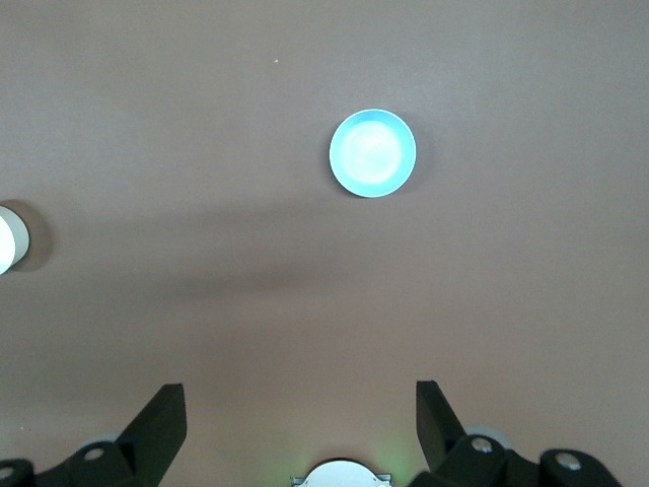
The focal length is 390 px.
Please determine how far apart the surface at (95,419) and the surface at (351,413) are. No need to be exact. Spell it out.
Forty-six centimetres.
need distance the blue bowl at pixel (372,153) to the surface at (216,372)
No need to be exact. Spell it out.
Forty-five centimetres.
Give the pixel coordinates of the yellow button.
Not in the image.
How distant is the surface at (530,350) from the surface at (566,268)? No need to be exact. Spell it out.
Fifteen centimetres.
